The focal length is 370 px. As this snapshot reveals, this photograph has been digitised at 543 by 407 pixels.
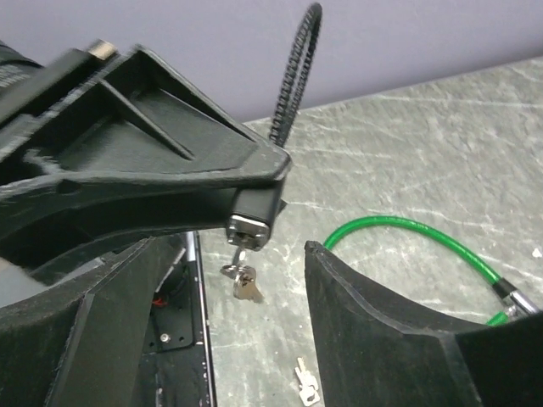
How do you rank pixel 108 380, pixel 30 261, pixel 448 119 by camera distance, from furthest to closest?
pixel 448 119 → pixel 30 261 → pixel 108 380

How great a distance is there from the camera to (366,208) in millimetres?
548

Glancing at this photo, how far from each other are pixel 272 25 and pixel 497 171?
39.2cm

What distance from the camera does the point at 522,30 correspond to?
0.651 meters

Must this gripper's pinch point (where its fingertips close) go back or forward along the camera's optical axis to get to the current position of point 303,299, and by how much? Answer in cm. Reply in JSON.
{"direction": "forward", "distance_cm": 34.1}

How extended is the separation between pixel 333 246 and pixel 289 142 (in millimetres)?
200

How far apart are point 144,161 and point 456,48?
0.678m

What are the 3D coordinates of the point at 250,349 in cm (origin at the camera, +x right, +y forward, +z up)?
(-2.7, 46.3, -18.4)

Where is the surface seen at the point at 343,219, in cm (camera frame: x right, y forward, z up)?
(10.2, 54.2, -2.3)

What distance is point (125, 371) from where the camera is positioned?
0.344 ft

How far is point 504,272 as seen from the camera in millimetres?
486

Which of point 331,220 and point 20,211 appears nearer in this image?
point 20,211

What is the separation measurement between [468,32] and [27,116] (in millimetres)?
697

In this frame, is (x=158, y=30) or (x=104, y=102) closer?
(x=104, y=102)

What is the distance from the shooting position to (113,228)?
16.8 cm

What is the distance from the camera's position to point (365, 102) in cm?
65.0

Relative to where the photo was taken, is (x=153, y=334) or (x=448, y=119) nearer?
(x=153, y=334)

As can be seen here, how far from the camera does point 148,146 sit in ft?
0.469

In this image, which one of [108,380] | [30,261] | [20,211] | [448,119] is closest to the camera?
[108,380]

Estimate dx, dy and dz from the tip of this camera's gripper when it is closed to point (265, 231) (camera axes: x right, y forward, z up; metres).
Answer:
(0.015, -0.007, 0.007)

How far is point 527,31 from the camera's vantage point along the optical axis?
0.656 metres

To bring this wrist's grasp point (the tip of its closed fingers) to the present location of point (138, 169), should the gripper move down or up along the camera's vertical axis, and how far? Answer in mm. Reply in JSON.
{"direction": "up", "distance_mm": 31}

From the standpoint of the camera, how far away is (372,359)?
0.226ft

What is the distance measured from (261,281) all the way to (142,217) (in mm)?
355

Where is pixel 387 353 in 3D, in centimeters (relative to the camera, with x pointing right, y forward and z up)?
(1.9, 6.2, -2.5)

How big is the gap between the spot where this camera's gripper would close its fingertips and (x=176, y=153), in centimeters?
4.3

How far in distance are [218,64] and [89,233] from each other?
0.470 metres
